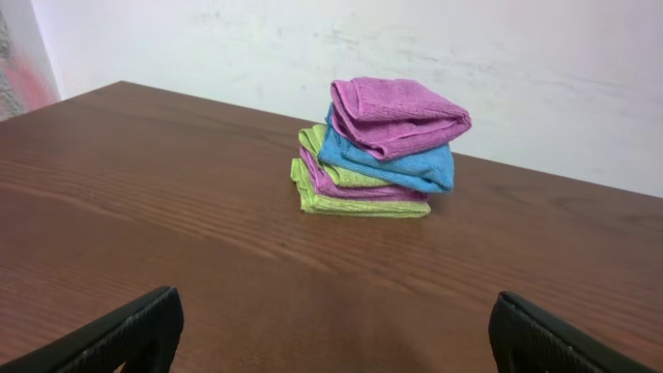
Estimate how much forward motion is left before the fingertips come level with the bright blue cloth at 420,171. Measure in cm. The bright blue cloth at 420,171: 26.8 cm.
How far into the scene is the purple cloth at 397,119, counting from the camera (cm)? Around 36.4 cm.
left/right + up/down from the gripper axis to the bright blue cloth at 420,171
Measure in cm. The in-plane displacement from the gripper axis to the bright blue cloth at 420,171 amounts to 9.4 cm to the right and 7.4 cm down.
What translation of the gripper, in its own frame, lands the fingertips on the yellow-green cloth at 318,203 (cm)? Move the gripper 1.8 cm to the left, 11.6 cm down and 27.0 cm forward.
